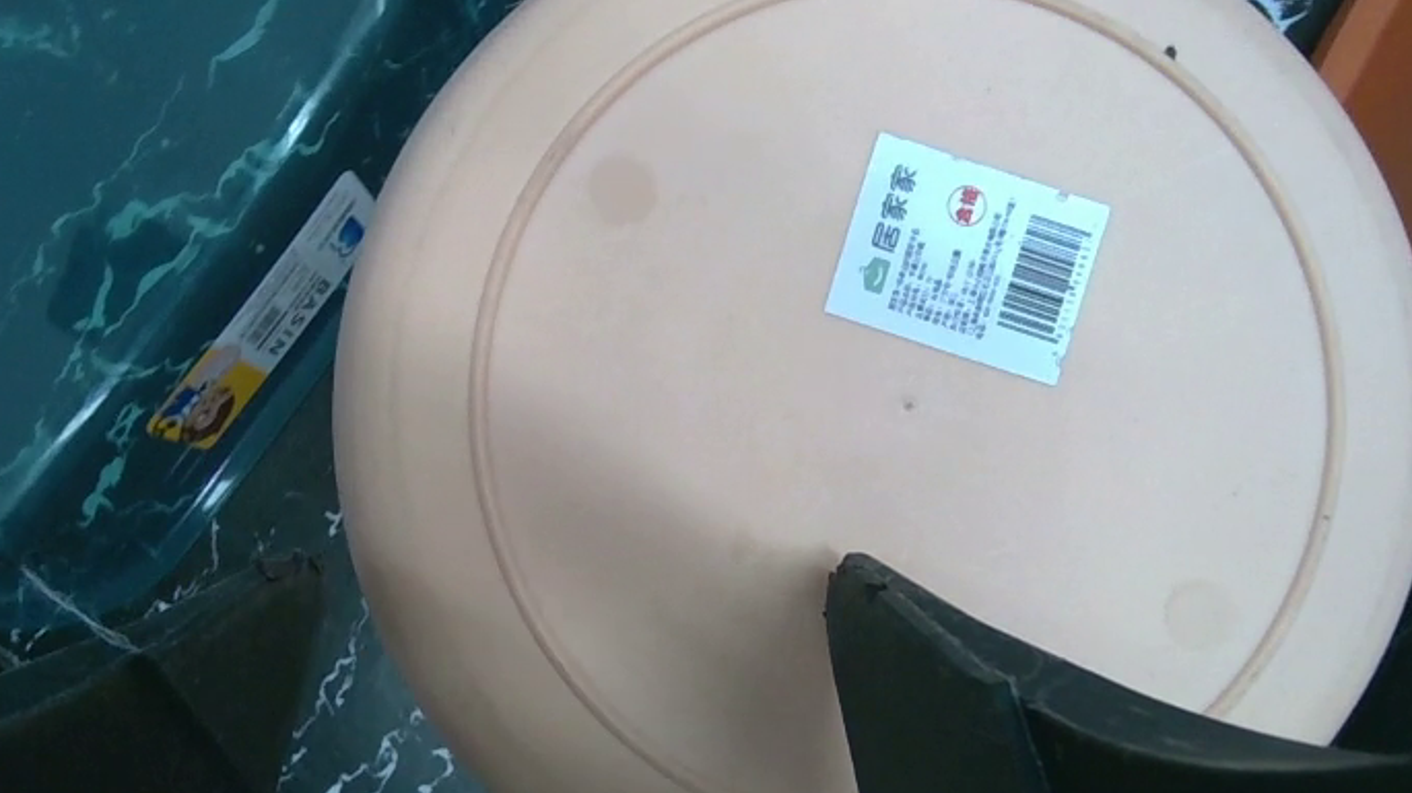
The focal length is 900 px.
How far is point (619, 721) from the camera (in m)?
0.148
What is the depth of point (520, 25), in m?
0.154
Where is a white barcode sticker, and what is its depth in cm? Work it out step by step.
Position in the image: (967, 258)
Opposite edges: (852, 221), (1084, 297)
Size in pixels = √((1084 - 852)² + (297 - 221)²) = 244 px
True size ≈ 4.2 cm
Distance = focal length · true size / size in pixels = 900 · 4.2 / 244 = 15.5 cm
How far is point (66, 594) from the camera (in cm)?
38.6
